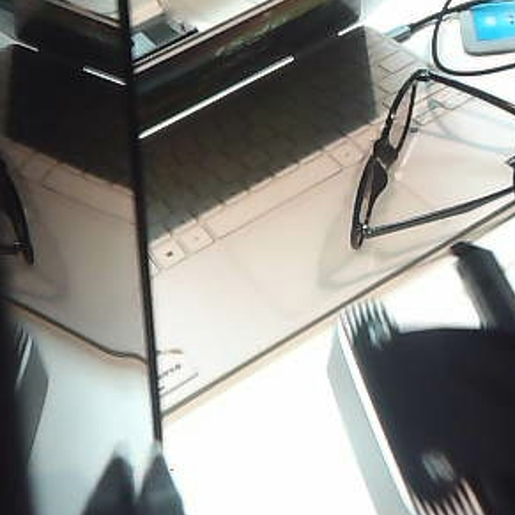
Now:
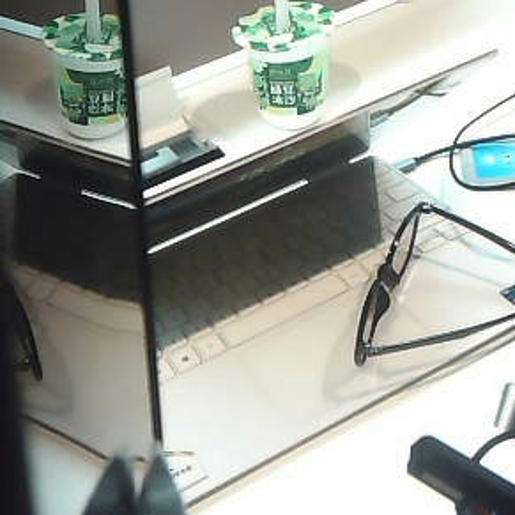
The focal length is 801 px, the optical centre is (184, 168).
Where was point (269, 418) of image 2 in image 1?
[261, 310]
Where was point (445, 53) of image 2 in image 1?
out of view
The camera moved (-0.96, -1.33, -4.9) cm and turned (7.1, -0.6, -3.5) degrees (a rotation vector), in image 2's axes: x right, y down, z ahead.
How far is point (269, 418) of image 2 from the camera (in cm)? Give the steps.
Same point in image 1: (261, 310)
Lens distortion: small
With the camera's turn undone = (261, 310) rotated by (-7.1, 0.6, 3.5) degrees = (260, 420)
Shift in x = 260 - 269 = -9 px, too small to triangulate
Estimated depth ≈ 48.5 cm
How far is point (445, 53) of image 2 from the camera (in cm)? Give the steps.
Same point in image 1: out of view, so can't triangulate
Estimated depth ≈ 81.5 cm
